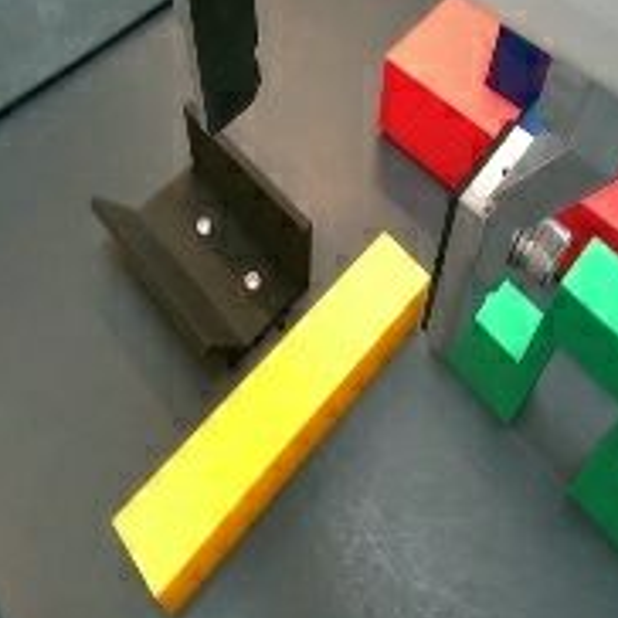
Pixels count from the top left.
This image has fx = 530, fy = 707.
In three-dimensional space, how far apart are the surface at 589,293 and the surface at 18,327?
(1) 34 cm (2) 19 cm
1
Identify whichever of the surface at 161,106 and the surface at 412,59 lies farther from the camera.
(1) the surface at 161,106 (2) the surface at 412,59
1
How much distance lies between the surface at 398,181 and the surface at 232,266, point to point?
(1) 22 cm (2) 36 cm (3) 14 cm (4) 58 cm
3
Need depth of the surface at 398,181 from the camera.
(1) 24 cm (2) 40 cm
2
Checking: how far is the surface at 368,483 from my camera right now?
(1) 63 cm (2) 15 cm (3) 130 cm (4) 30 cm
4
